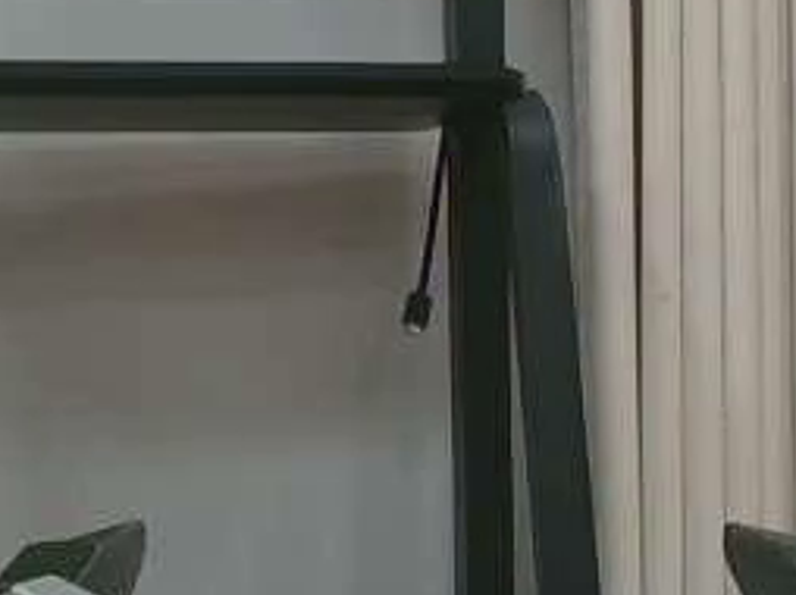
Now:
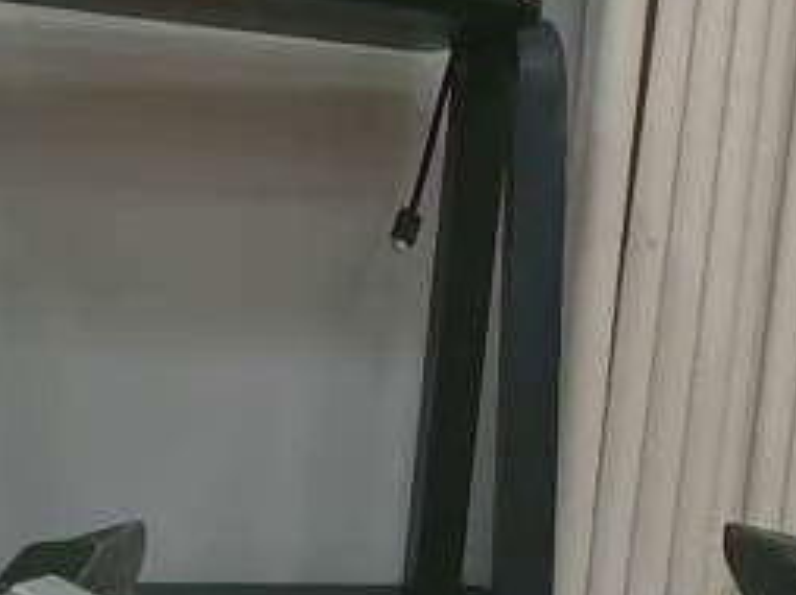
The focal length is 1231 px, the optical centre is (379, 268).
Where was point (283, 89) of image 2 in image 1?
[281, 184]
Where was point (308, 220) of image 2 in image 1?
[320, 311]
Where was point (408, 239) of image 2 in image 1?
[421, 322]
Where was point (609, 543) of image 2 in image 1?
out of view
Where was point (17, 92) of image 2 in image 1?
[18, 218]
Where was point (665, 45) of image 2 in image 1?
[655, 98]
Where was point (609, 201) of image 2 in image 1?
[618, 260]
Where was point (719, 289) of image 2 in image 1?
[740, 335]
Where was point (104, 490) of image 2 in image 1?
out of view
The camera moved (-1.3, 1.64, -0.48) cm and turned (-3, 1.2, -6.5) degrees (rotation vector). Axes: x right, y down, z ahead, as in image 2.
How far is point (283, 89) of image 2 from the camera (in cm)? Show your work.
Same point in image 1: (281, 184)
Lens distortion: small
Without the rotation = (281, 184) rotated by (3, -1.2, 6.5) degrees = (268, 107)
Shift in y = 107 - 89 = 18 px
Pixels from centre = 107 - 268 = -161 px
Depth = (focal length * move down - pixels from centre * move ahead) / shift = (1231 * 1.64 - (-161) * (-0.48)) / 18 = (2018.84 - 77.28) / 18 = 1941.56 / 18 = 107.9 cm
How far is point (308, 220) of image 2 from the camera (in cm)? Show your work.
Same point in image 1: (320, 311)
Lens distortion: small
Without the rotation = (320, 311) rotated by (3, -1.2, 6.5) degrees = (293, 238)
Shift in y = 238 - 220 = 18 px
Pixels from centre = 238 - 268 = -30 px
Depth = (focal length * move down - pixels from centre * move ahead) / shift = (1231 * 1.64 - (-30) * (-0.48)) / 18 = (2018.84 - 14.4) / 18 = 2004.44 / 18 = 111.4 cm
